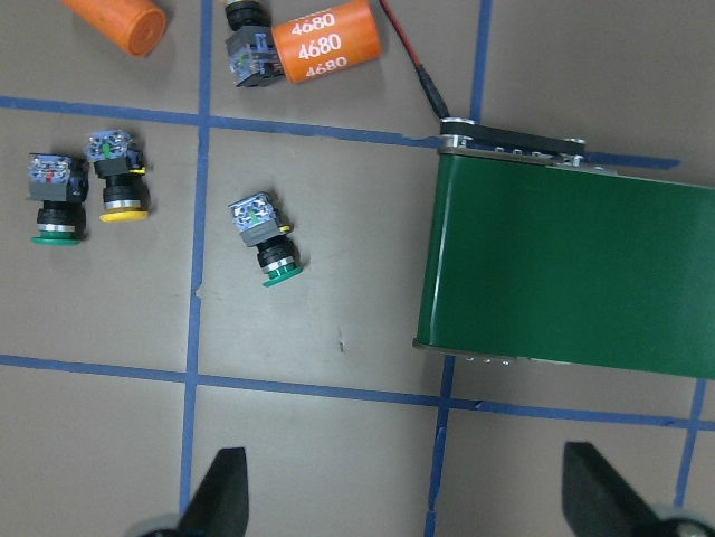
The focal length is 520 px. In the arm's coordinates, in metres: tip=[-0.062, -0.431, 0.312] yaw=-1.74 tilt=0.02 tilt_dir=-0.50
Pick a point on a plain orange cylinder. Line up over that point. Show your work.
Plain orange cylinder: pixel (132, 22)
Going straight down, the gripper lands at: (374, 299)
Offset right in the image: about -0.190 m
Offset up in the image: about 0.231 m
Image right, in the arm's axes = (cos(yaw), sin(yaw)) = (cos(-1.74), sin(-1.74)) = (-0.168, -0.986)
Image up, in the arm's axes = (-sin(yaw), cos(yaw)) = (0.986, -0.168)
Move = offset right * image right + offset up * image up = -0.190 * (-0.168, -0.986) + 0.231 * (0.986, -0.168) = (0.260, 0.149) m
Goal = tip + move = (-0.062, -0.431) + (0.260, 0.149) = (0.198, -0.282) m
Distance to move = sqrt(0.260^2 + 0.149^2) = 0.300 m
Lined up before the move (within 0.02 m)? 0.300 >= 0.02, so no
